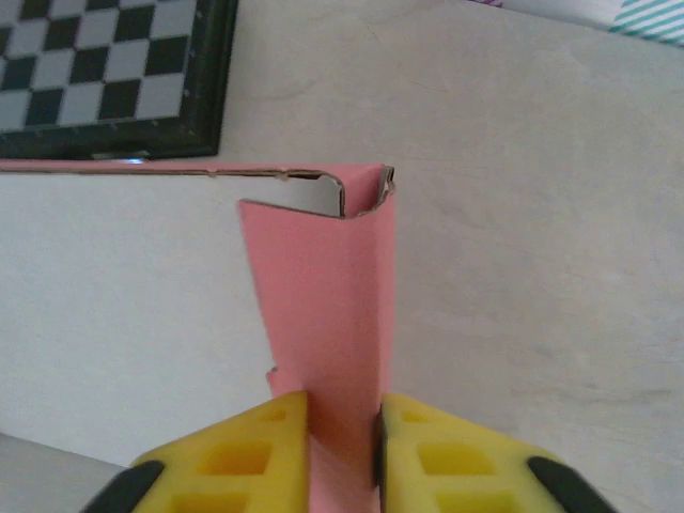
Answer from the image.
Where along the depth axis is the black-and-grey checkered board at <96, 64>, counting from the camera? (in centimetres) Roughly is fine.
Approx. 38 centimetres
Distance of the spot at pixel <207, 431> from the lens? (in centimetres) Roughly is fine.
Approx. 7 centimetres
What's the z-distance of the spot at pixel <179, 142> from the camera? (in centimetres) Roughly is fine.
Approx. 36 centimetres
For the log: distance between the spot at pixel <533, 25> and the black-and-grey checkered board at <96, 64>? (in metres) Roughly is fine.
Approx. 0.38 metres
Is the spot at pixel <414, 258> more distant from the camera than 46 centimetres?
No
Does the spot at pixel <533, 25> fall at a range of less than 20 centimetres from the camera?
No
